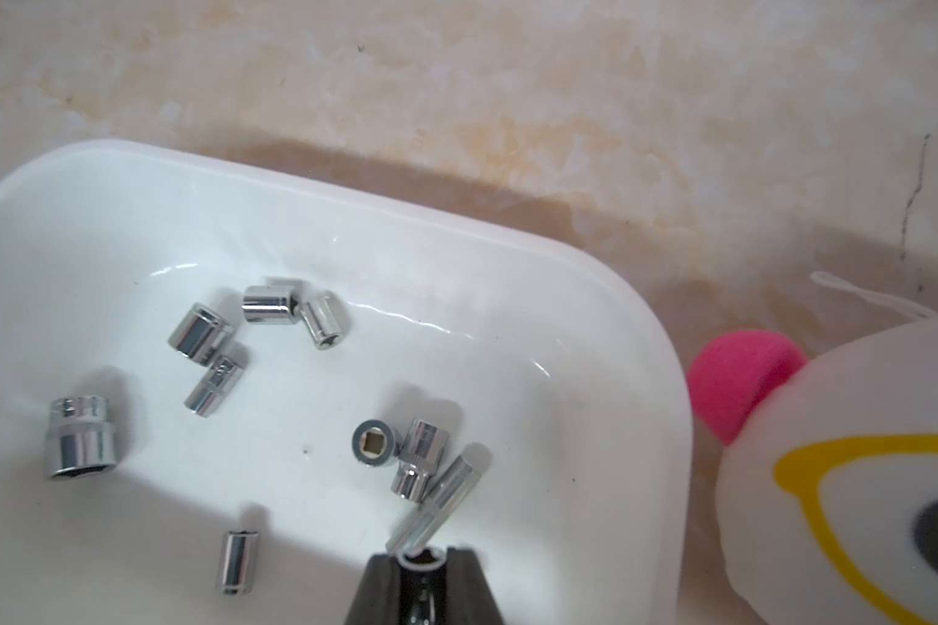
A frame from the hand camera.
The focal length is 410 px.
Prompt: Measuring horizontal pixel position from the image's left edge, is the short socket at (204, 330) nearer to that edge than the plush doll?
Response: yes

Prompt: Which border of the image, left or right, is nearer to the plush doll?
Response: right

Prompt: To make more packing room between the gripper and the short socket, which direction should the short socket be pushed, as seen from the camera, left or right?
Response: left

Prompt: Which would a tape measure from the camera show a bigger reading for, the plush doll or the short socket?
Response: the short socket

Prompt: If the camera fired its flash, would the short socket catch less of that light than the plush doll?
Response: yes

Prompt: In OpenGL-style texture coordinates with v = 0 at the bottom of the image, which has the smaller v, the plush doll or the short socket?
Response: the plush doll

